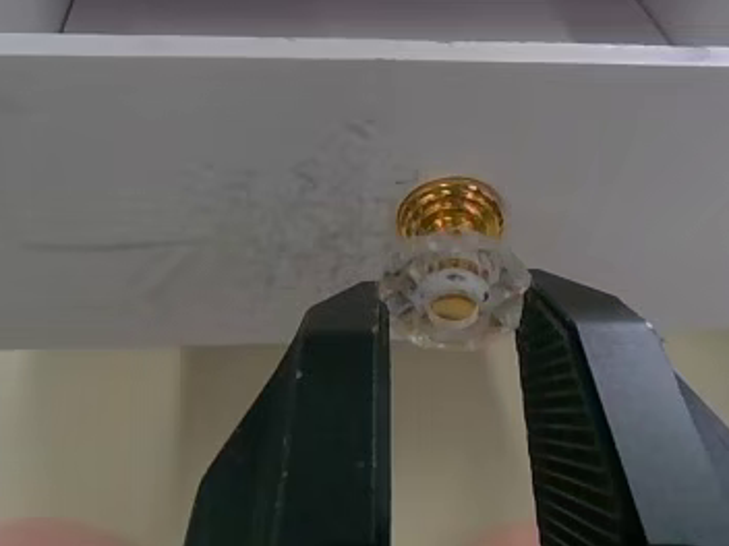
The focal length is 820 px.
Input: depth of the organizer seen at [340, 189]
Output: 4.1in.
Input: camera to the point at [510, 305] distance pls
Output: Estimated at 4.0in.
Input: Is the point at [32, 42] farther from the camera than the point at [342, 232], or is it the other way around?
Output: the point at [342, 232]
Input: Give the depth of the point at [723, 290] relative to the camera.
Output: It's 4.9in away.
